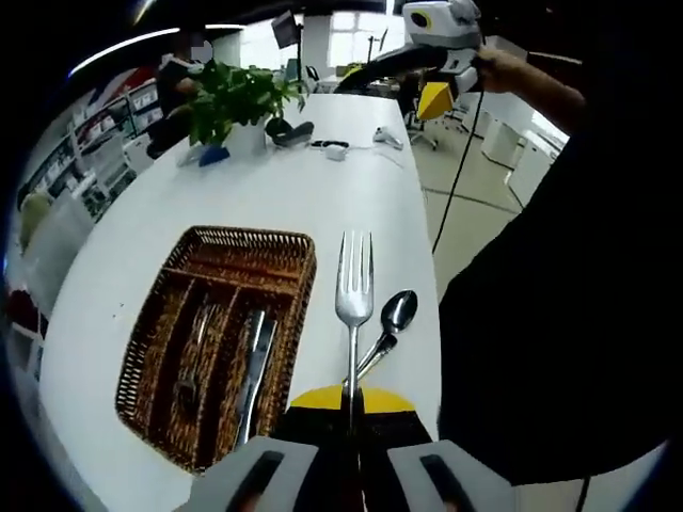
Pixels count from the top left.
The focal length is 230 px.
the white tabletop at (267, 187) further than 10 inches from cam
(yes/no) Yes.
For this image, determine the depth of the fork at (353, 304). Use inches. 5.6
